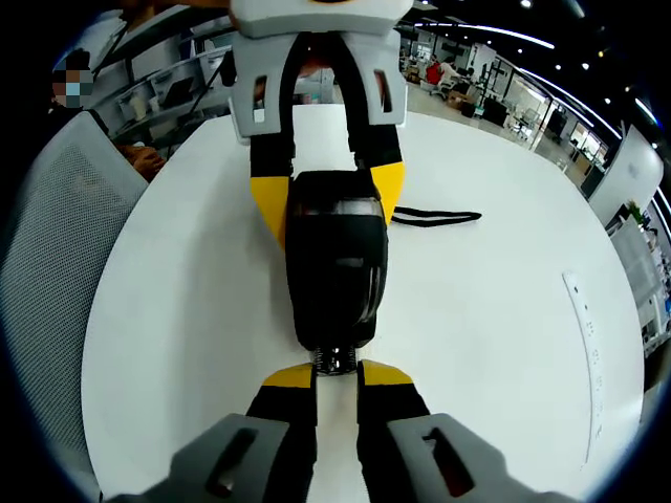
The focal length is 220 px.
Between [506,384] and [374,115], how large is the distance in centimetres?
20.8

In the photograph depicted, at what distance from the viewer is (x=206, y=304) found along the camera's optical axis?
0.465 feet

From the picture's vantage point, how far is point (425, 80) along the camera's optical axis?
3206 mm

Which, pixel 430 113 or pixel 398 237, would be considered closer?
pixel 398 237

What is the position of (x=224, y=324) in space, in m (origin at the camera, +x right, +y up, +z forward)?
(-0.079, -0.045, 0.135)

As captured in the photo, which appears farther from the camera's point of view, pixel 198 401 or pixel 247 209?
pixel 247 209

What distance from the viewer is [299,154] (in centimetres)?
25.8

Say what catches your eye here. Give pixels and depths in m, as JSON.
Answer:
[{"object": "case", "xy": [336, 262], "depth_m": 0.086}]

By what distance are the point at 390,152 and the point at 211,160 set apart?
0.860 feet

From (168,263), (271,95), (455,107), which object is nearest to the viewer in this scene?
(271,95)

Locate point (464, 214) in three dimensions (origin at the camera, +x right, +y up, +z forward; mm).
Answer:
(133, 47, 203)

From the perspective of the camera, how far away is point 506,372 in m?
0.120

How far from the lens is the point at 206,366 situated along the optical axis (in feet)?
0.383

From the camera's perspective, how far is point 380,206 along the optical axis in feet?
0.296

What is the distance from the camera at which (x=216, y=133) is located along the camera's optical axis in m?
0.307

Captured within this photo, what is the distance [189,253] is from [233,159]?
152mm

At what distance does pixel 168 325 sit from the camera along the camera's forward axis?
0.128m

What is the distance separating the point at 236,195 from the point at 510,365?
11.84 inches
